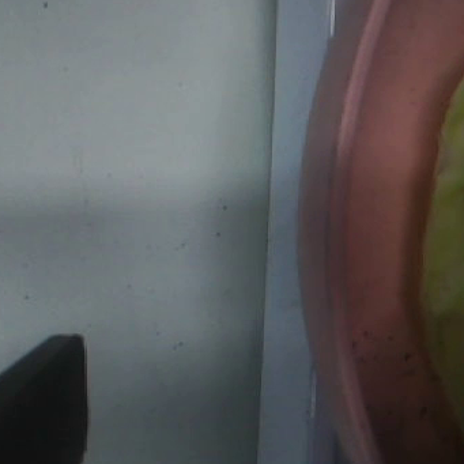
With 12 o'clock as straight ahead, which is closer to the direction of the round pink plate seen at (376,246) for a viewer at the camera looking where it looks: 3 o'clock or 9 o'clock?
3 o'clock.

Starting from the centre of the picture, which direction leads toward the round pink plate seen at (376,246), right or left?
Right.

